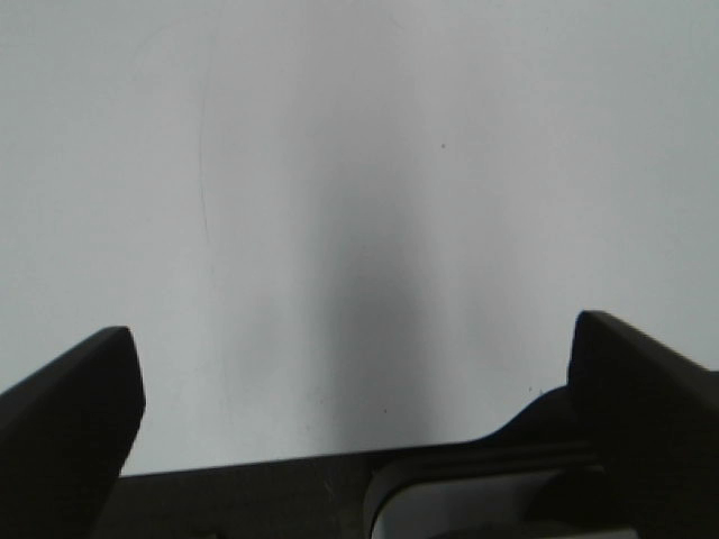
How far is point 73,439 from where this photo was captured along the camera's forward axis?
95 millimetres

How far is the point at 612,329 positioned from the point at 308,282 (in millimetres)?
209

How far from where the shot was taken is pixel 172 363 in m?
0.293

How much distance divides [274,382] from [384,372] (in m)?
0.059

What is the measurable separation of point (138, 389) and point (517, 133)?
0.264m

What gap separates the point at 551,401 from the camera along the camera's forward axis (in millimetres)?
304

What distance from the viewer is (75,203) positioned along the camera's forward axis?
301 mm

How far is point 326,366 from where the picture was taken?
0.298 metres

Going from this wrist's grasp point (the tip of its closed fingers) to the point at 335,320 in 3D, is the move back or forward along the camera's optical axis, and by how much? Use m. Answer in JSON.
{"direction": "forward", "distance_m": 0.180}

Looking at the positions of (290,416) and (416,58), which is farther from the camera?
(416,58)

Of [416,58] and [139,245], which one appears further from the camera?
[416,58]

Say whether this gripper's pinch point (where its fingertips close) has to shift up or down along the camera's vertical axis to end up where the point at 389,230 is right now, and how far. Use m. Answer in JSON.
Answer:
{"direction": "up", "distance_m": 0.040}

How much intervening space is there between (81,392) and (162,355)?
0.207m

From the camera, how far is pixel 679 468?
0.289ft

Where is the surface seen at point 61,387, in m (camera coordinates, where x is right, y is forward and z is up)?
(-0.048, 0.092, -0.023)

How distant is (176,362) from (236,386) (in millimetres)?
34

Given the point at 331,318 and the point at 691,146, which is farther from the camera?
the point at 691,146

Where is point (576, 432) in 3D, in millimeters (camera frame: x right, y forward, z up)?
(119, 304, -102)

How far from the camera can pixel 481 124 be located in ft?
1.057

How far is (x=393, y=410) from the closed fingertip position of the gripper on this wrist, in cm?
18.6

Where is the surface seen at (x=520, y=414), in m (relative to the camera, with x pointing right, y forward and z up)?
(0.088, 0.301, -0.092)

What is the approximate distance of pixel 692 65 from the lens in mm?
334

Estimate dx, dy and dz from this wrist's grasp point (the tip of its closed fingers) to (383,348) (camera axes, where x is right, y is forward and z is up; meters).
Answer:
(0.014, 0.180, -0.025)

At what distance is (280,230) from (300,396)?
0.296 ft

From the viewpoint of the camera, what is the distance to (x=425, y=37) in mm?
327
